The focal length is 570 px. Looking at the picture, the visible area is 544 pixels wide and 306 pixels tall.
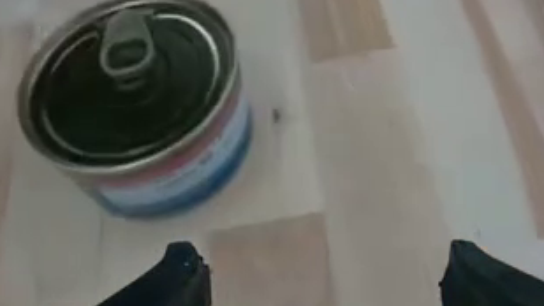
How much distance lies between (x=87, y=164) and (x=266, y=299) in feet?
0.262

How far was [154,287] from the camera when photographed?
84 mm

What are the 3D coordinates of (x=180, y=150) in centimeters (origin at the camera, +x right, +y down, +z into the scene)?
(-3.2, -0.1, 20.1)

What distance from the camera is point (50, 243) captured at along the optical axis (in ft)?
0.756

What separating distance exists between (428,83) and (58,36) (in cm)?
15.2

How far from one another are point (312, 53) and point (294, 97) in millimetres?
26

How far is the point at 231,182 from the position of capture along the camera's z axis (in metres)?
0.232

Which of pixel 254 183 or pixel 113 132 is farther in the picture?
pixel 254 183

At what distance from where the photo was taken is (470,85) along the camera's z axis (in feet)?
0.779

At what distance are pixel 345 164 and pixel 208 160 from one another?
5.5cm

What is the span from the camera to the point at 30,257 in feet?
0.749

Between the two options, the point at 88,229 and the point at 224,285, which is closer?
the point at 224,285

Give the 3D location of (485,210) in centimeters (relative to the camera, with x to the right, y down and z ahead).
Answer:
(7.7, 2.1, 20.7)

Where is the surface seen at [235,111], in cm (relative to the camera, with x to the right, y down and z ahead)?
(-1.4, -1.6, 21.7)

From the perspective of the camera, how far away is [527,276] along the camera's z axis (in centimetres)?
8.8

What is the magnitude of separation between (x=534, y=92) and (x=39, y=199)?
0.211 metres

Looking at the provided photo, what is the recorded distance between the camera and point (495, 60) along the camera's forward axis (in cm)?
24.2

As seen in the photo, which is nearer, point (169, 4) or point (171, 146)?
point (171, 146)

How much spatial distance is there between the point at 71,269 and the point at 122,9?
105mm

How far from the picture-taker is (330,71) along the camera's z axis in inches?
10.02

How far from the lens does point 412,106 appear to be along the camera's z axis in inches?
9.32
